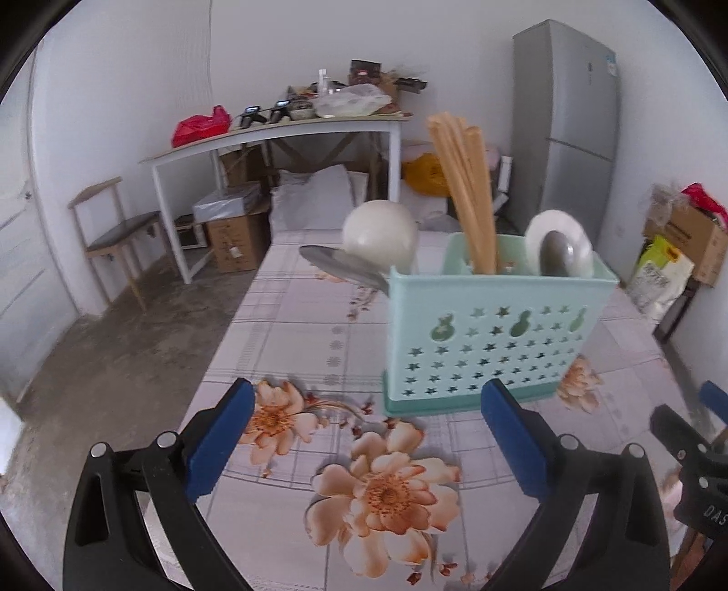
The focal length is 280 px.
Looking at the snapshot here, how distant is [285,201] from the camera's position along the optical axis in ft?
4.252

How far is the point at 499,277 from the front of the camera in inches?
5.84

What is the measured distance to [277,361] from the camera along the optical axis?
284 millimetres

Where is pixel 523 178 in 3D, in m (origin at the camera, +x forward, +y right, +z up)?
(1.568, 1.103, 0.885)

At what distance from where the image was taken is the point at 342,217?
4.874 ft

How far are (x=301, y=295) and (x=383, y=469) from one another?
0.839ft

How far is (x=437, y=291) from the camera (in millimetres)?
153

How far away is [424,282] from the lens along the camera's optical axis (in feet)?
0.492

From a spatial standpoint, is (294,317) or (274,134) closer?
(294,317)

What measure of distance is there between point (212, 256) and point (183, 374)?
933 millimetres

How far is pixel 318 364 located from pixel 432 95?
2.091 meters

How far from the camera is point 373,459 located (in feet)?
0.653

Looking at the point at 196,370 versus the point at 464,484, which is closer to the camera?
the point at 464,484

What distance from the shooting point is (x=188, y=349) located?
91.7 cm

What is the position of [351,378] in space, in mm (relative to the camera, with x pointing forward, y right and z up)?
(267, -12, -71)

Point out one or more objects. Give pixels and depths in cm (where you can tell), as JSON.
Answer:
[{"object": "flowered tablecloth", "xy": [291, 328], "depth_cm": 32.7}, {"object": "metal spoon", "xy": [341, 266], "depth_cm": 17.8}, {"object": "white spoon", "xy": [380, 232], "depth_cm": 19.8}, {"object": "mint-green utensil holder", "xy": [496, 337], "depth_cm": 17.9}, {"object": "white desk", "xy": [273, 132], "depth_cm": 81.0}, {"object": "chair", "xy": [114, 232]}]

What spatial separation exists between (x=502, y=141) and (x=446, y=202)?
812 millimetres

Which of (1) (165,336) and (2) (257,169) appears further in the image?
(2) (257,169)
